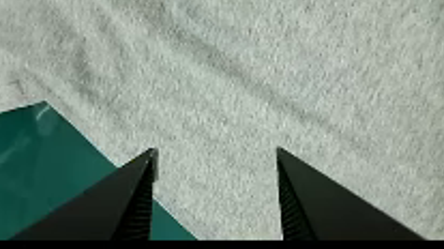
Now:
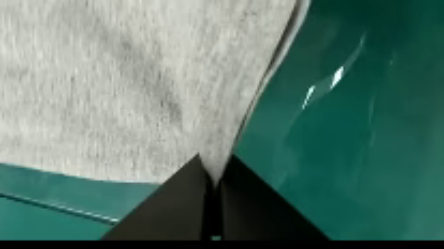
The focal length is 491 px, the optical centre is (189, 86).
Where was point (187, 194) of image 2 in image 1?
on the gripper
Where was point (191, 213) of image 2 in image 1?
on the gripper
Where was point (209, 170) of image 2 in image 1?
on the gripper
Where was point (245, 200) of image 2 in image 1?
on the gripper
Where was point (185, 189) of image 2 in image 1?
on the gripper
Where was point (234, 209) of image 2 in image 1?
on the gripper
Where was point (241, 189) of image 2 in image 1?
on the gripper
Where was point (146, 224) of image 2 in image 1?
on the gripper
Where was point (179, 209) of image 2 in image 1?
on the gripper
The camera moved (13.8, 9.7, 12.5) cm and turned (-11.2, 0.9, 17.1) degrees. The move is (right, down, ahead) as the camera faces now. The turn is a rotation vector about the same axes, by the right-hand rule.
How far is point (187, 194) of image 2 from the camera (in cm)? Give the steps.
In image 1: it moves with the camera, so can't triangulate
Estimated depth: about 12.8 cm
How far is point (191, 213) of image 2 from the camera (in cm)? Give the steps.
In image 1: it moves with the camera, so can't triangulate
Estimated depth: about 11.8 cm
